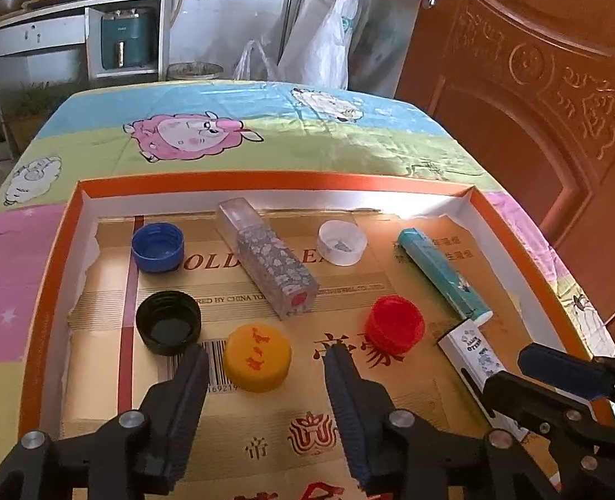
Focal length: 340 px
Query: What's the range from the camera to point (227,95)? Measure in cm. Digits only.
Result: 38.5
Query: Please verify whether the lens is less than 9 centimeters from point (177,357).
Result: no
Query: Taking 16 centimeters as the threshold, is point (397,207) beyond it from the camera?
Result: yes
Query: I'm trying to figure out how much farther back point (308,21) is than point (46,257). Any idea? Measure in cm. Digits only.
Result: 101.2
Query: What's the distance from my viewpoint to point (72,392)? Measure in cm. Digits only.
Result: 11.2
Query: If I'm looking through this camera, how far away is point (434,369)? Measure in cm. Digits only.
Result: 16.6
